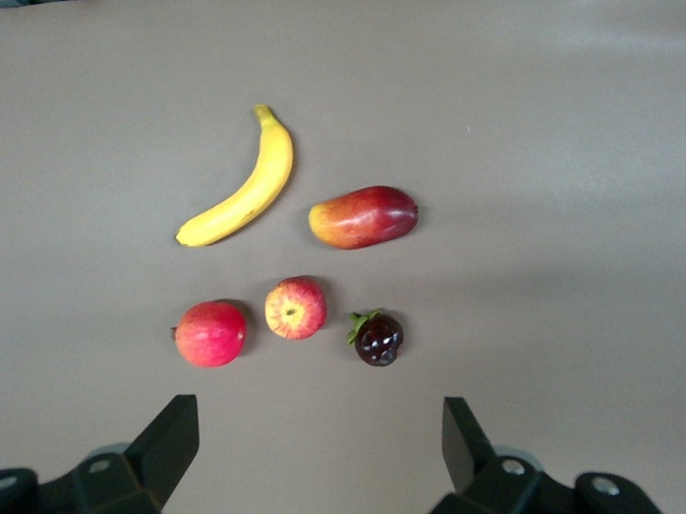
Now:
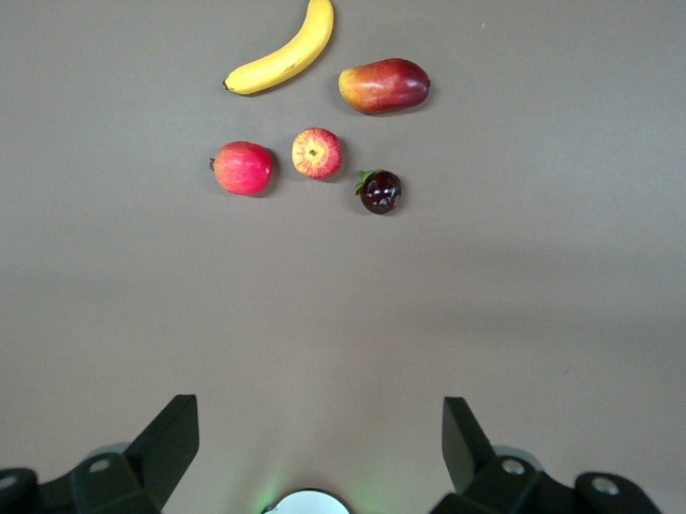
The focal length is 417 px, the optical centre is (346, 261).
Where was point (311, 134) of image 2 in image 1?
[285, 292]
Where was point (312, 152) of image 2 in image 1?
[290, 312]
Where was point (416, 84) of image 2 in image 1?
[401, 213]
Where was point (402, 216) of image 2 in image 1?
[408, 357]
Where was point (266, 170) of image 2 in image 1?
[238, 336]
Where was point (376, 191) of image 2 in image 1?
[374, 343]
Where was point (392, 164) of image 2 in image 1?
[388, 298]
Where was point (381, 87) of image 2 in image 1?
[360, 224]
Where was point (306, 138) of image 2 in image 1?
[279, 298]
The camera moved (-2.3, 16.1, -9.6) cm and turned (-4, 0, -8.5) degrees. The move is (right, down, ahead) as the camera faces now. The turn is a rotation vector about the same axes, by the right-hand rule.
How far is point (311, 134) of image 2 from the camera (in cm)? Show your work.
Match in image 1: (285, 292)
Lens distortion: small
With the camera's turn undone = (285, 292) rotated by (4, 0, 8.5) degrees = (283, 254)
Parallax in y = 254 - 134 = 120 px
Pixels from centre = 254 - 261 = -7 px
Depth = (focal length * move down - pixels from centre * move ahead) / parallax = (417 * 16.1 - (-7) * (-9.6)) / 120 = (6713.7 - 67.2) / 120 = 6646.5 / 120 = 55.4 cm
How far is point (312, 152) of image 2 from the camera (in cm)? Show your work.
Match in image 1: (290, 312)
Lens distortion: small
With the camera's turn undone = (290, 312) rotated by (4, 0, 8.5) degrees = (286, 274)
Parallax in y = 274 - 152 = 122 px
Pixels from centre = 274 - 261 = 13 px
Depth = (focal length * move down - pixels from centre * move ahead) / parallax = (417 * 16.1 - 13 * (-9.6)) / 122 = (6713.7 - (-124.8)) / 122 = 6838.5 / 122 = 56.1 cm
